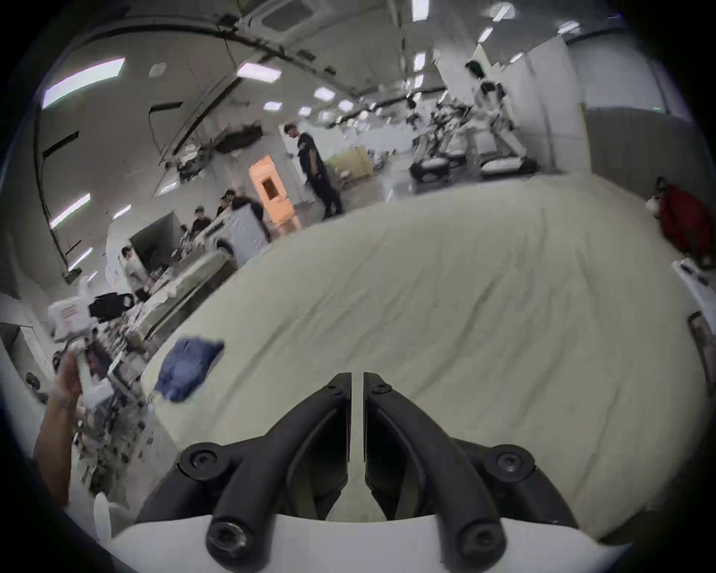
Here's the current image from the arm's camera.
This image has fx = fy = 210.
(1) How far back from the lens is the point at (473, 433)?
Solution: Roughly 159 millimeters.
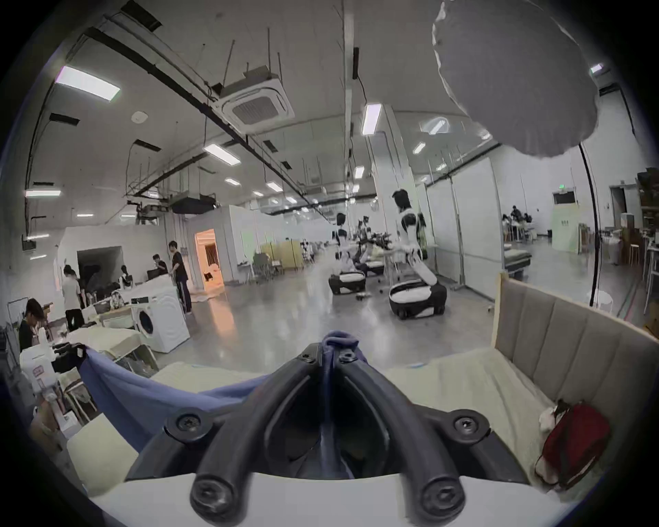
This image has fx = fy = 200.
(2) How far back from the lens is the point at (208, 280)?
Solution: Roughly 7061 millimeters.
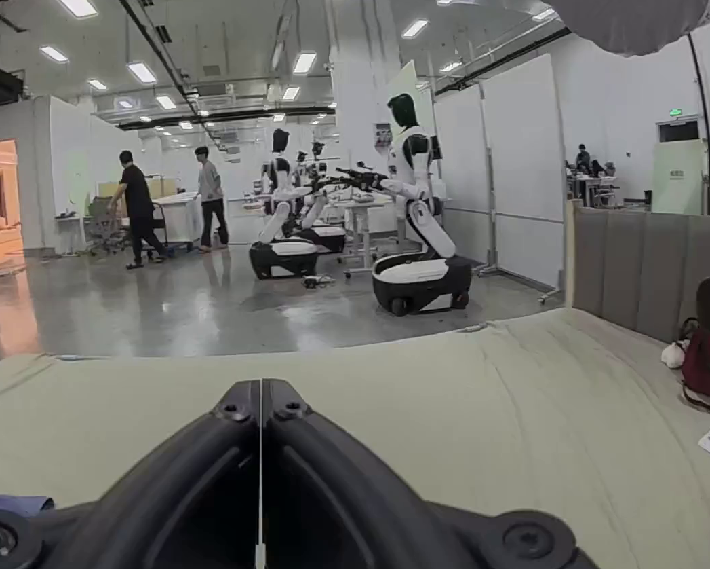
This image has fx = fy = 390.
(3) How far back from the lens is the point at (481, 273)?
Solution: Roughly 3673 millimeters.
